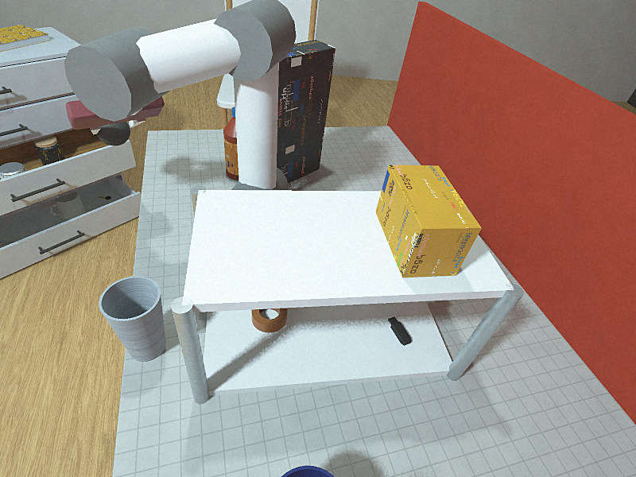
Using depth, how far is the plug located at (400, 331) from the box located at (424, 221)? -> 0.262 metres
Which is nearer to us in this shot, the plug located at (400, 331) or the box located at (424, 221)? -> The box
Can you tell how far the spot at (390, 324) is from the camera? -> 0.608 metres
